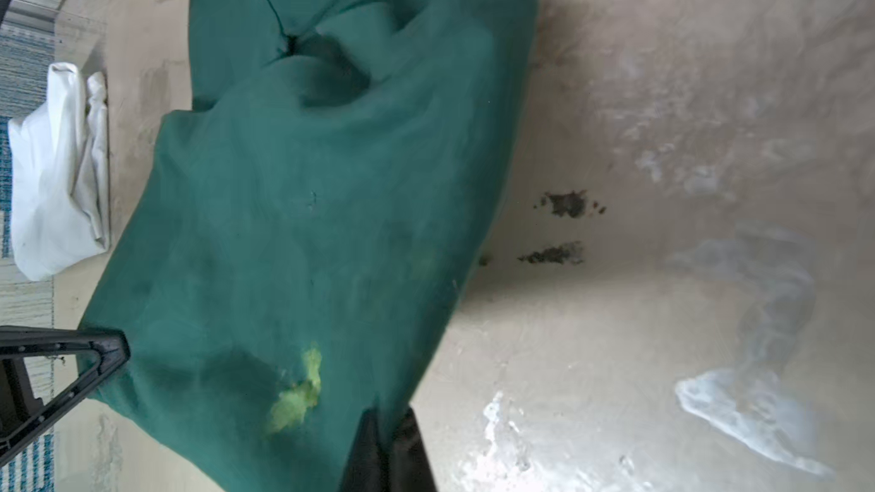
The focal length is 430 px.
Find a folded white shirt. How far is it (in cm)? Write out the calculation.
Pixel: (60, 194)
Endpoints: (56, 62), (61, 271)
Apparent span = √((61 − 56)² + (271 − 62)²) = 209 px
Real span ≈ 22.8 cm
Distance from the camera = focal length × real span / apparent span = 430 × 22.8 / 209 = 46.9 cm
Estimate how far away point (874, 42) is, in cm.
10.4
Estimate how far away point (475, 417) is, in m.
0.172
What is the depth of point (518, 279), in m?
0.161
